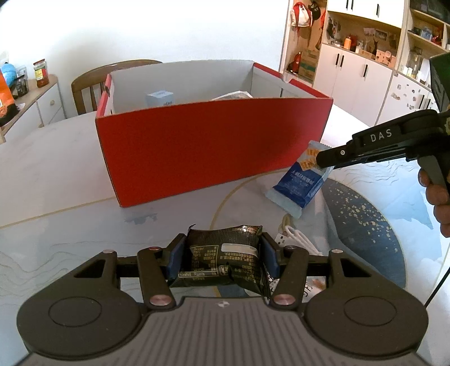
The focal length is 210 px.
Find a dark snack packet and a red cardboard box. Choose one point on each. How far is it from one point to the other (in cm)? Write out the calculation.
Dark snack packet: at (225, 258), depth ≈ 12.0 cm
Red cardboard box: at (213, 146), depth ≈ 20.7 cm
Difference in the image plane ≈ 8.3 cm
Depth difference = 20.7 - 12.0 = 8.7 cm
Total distance = √(difference in the image plane² + depth difference²) = √(8.3² + 8.7²) = 12.0 cm
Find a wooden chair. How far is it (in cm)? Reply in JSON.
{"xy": [90, 82], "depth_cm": 71.9}
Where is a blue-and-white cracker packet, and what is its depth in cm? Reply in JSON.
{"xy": [302, 180], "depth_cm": 21.8}
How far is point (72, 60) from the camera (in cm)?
68.1
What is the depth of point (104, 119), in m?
0.143
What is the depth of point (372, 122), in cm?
162.4
